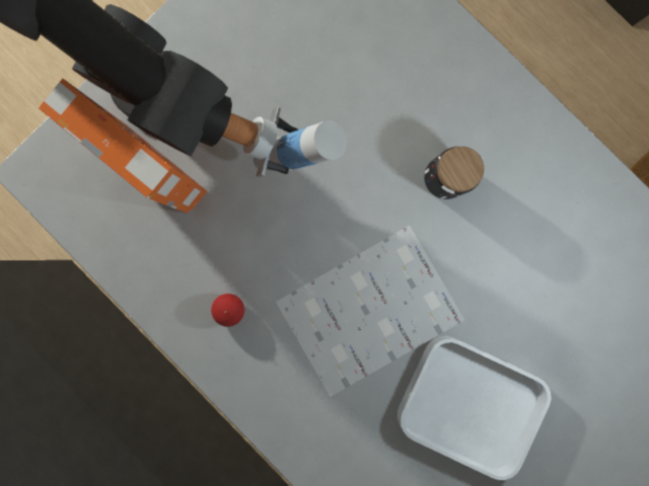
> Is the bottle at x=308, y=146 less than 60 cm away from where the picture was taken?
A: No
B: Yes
A
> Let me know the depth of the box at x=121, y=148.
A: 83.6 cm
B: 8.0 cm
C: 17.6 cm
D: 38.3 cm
A
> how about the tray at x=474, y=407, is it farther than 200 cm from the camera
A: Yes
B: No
B
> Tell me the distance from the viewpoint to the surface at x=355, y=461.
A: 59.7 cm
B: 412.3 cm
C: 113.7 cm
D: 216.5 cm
C
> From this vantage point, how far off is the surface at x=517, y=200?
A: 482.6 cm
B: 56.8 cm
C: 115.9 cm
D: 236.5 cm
C
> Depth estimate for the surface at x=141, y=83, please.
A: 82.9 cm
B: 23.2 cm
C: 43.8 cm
A
